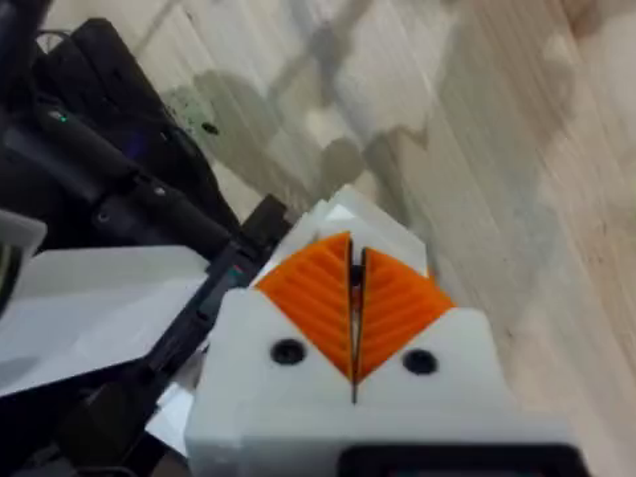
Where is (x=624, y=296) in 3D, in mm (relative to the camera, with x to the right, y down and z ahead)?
(235, 44, 362)

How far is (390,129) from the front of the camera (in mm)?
357

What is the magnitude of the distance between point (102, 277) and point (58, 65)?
0.297 meters

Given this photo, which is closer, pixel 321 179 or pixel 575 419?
pixel 321 179

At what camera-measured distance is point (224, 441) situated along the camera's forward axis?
10.2 cm

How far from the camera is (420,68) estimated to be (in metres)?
0.333

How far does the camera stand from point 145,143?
387mm

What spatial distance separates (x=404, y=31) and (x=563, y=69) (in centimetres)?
10.8

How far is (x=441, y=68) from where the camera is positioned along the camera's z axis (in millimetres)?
329

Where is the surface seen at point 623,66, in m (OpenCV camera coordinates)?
(0.195, -0.110, 0.299)

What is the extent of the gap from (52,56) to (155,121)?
0.308ft

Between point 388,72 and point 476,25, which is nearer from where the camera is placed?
point 476,25

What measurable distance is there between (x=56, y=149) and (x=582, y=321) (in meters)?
0.379

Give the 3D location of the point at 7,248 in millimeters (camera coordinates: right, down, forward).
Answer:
(-74, 2, 118)

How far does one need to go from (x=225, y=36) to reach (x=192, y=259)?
22.0 cm

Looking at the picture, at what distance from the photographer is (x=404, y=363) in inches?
4.69

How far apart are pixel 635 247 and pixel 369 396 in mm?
324

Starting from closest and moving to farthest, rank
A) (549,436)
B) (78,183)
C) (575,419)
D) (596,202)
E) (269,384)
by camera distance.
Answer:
(549,436) → (269,384) → (78,183) → (596,202) → (575,419)

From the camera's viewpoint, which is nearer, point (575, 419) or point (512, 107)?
point (512, 107)

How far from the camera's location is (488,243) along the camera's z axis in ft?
1.226

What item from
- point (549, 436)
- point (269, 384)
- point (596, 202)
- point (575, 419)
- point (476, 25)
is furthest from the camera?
point (575, 419)

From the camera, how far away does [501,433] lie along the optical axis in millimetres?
94

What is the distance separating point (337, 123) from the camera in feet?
1.202
